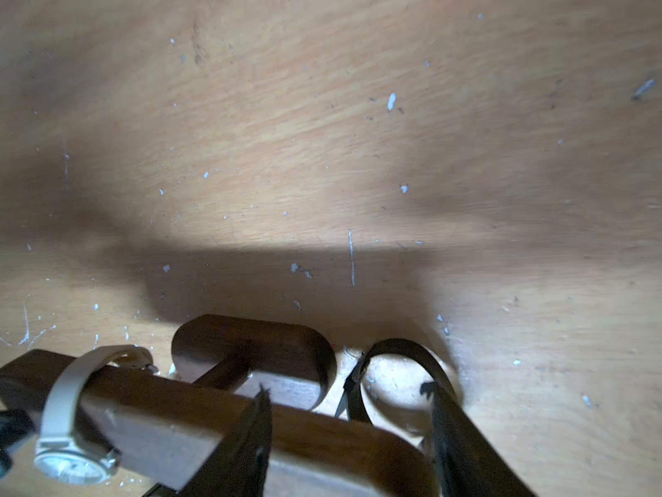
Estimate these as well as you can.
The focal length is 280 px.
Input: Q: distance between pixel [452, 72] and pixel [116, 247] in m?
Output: Roughly 0.285 metres.
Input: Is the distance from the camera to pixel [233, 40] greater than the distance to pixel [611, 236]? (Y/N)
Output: Y.
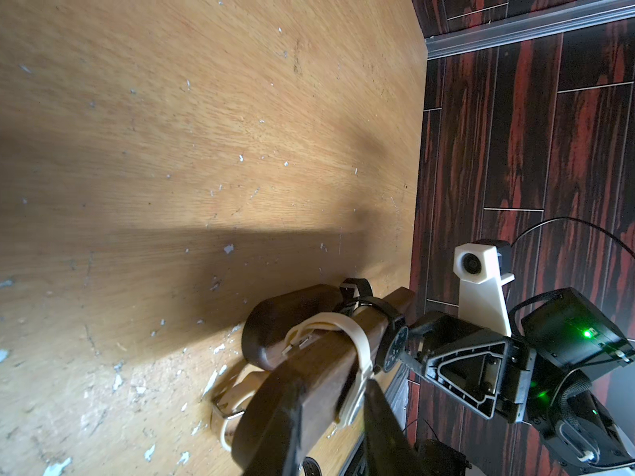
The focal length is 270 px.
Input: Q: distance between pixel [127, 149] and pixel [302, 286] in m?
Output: Roughly 0.171 metres.
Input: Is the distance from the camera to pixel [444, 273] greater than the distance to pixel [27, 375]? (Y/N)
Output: Y.
